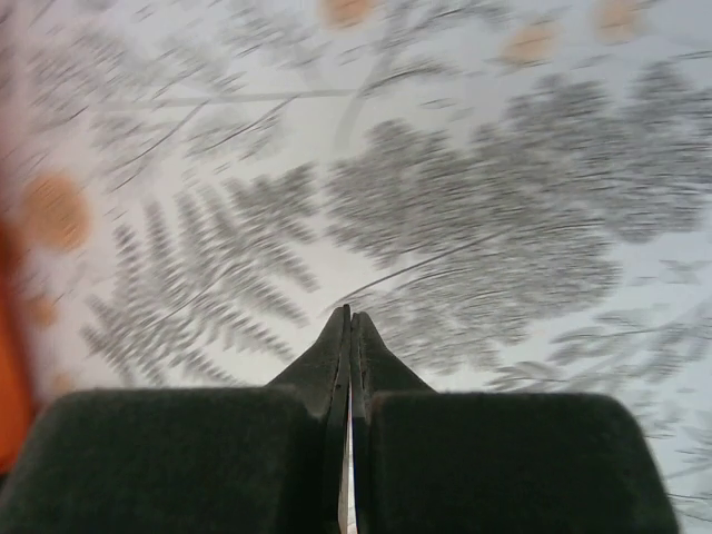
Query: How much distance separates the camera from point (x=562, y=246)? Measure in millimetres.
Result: around 164 mm
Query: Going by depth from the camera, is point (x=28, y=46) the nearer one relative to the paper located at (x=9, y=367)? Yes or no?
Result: yes
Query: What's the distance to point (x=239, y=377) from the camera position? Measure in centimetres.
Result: around 21.3 cm
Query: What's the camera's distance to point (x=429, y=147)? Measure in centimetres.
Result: around 16.8 cm
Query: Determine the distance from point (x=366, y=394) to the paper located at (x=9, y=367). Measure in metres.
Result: around 0.254 m
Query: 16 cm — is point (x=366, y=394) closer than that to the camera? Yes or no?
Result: yes
